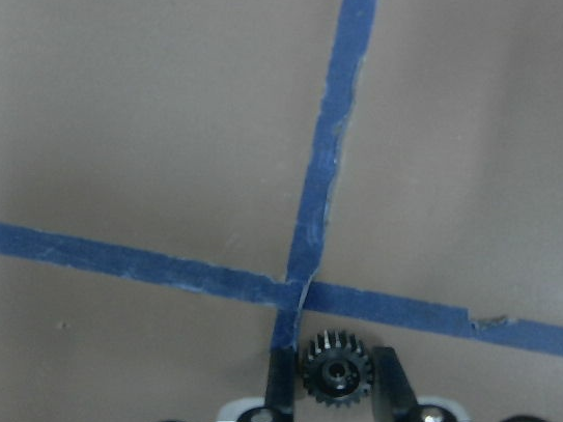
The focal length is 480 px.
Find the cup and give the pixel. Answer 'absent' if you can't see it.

absent

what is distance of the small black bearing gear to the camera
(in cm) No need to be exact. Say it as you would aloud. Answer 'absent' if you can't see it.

fifteen centimetres

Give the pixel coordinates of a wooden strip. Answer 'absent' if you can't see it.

absent

